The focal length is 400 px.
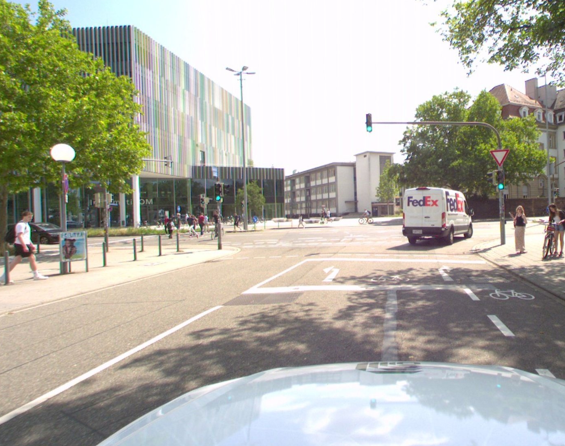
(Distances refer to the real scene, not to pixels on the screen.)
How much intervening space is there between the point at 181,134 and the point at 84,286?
2526 inches

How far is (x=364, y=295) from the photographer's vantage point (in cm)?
715

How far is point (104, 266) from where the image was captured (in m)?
15.4

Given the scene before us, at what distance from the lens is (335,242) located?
20.3 m

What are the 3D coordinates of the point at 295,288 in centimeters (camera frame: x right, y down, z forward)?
(34, 131, 825)

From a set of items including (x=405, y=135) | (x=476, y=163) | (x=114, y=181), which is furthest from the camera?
(x=405, y=135)

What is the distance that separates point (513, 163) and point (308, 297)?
41.2m

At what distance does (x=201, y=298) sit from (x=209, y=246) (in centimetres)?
1504

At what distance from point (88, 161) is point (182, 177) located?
2104 inches

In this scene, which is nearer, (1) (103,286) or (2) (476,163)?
(1) (103,286)

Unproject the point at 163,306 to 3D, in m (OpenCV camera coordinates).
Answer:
(-1.94, 1.43, 7.75)

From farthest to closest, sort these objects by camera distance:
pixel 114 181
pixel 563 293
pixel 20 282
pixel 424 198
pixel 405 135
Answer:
pixel 405 135 > pixel 114 181 > pixel 424 198 > pixel 20 282 > pixel 563 293

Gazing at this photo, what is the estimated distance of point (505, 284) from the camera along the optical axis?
738cm

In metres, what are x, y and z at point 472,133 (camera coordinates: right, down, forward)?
(22.34, -10.51, 42.72)

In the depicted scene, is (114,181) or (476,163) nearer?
(114,181)

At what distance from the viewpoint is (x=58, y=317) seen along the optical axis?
25.4ft

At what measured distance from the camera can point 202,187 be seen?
7535 centimetres

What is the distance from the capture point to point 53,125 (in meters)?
19.2

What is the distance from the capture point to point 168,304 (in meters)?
8.02

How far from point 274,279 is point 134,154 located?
43.0 ft

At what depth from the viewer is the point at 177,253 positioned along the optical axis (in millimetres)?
19006

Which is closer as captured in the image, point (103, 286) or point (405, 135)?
point (103, 286)

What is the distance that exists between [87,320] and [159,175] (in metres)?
64.1
